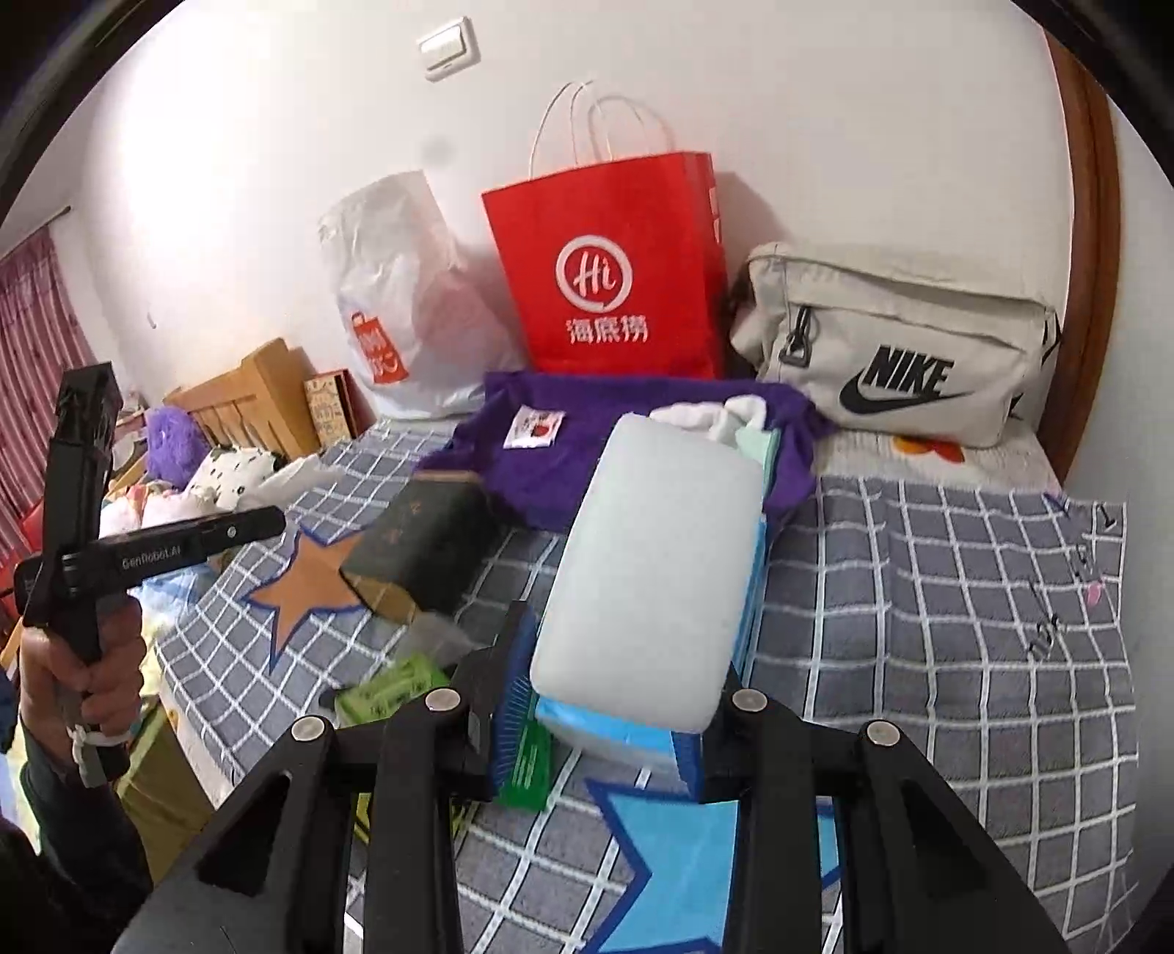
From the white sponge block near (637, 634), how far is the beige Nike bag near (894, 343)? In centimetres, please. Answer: 40.7 cm
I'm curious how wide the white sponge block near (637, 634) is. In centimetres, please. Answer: 3.3 cm
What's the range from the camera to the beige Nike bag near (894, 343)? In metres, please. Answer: 0.330 m
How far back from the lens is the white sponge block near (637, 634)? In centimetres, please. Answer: 7.1 cm
